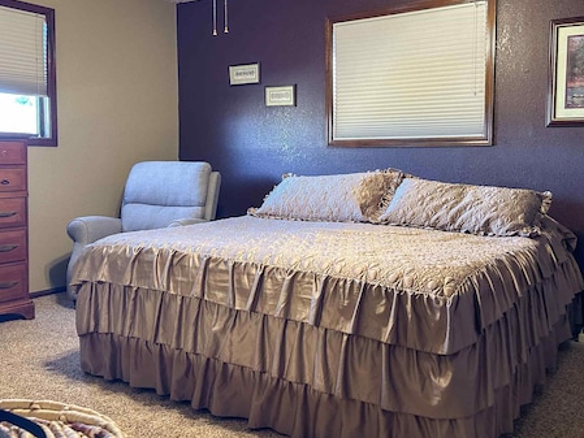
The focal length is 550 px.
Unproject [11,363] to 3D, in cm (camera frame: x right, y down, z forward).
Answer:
(-141, 72, 293)

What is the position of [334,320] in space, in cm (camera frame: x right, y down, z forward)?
(15, 36, 196)

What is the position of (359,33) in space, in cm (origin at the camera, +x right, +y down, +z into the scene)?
(51, -139, 402)

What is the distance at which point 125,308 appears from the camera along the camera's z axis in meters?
2.57

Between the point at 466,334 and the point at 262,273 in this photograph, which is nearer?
the point at 466,334

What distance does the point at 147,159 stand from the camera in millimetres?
4977

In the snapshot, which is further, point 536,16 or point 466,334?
point 536,16

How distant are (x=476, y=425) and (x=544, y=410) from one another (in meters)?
0.68

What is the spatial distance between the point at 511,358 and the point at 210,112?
364cm

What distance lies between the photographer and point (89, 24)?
14.4 feet

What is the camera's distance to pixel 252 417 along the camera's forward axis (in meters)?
2.18

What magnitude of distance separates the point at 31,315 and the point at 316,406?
2.43 m

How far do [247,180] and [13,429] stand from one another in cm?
369

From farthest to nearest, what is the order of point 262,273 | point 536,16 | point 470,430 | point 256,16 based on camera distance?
point 256,16, point 536,16, point 262,273, point 470,430

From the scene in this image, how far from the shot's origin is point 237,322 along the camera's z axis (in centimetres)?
222

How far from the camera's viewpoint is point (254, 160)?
472 centimetres

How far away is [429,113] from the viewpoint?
3803 mm

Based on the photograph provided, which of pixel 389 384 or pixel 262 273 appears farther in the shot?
pixel 262 273

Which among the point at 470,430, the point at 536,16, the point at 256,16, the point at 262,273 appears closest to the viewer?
the point at 470,430

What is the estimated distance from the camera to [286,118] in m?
4.48

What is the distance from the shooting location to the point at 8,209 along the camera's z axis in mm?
3592

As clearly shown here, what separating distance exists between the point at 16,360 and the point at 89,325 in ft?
1.92

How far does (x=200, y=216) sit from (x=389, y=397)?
2.60 meters
